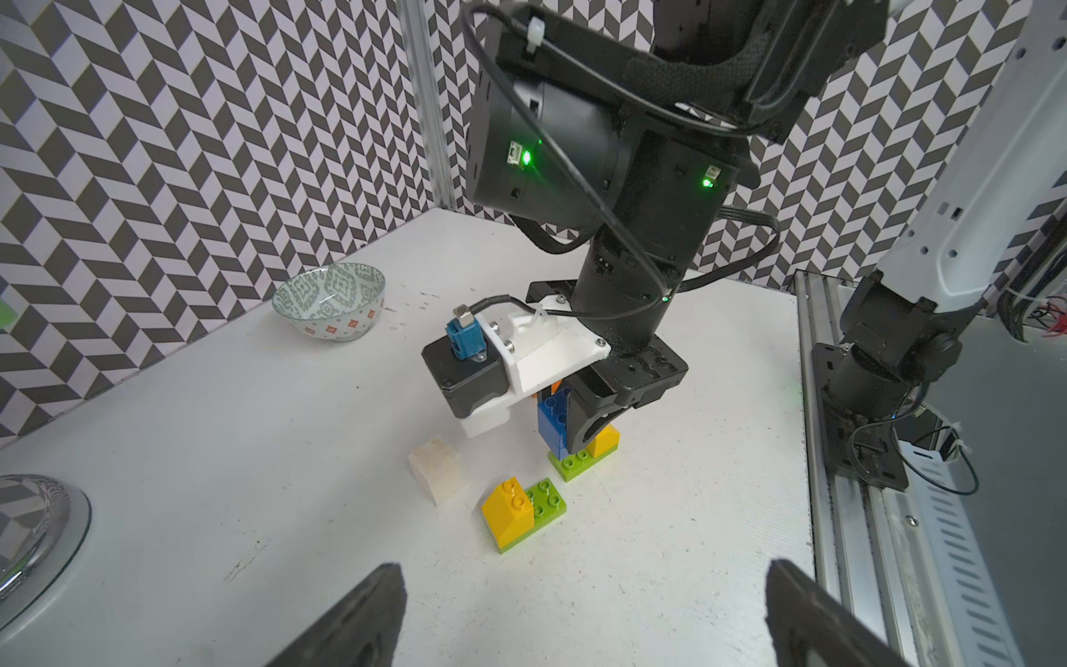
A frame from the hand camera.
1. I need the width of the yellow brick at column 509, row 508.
About 3.9 centimetres across.
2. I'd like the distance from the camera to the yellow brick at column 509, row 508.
Close to 28.2 centimetres.
